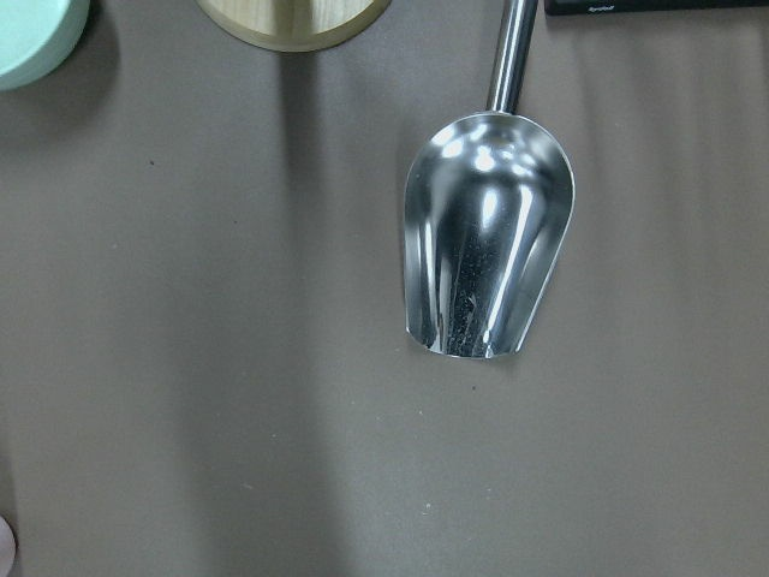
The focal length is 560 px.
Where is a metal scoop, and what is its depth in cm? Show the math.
Position in the image: (489, 185)
Endpoints: (407, 179), (572, 179)
Size in the image = 572 - 407 = 165 px
True size ≈ 9.5 cm
Depth = focal length * true size / size in the image = 560 * 9.5 / 165 = 32.2 cm
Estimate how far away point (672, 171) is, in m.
0.360
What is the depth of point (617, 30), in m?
0.361
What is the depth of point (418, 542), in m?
0.355
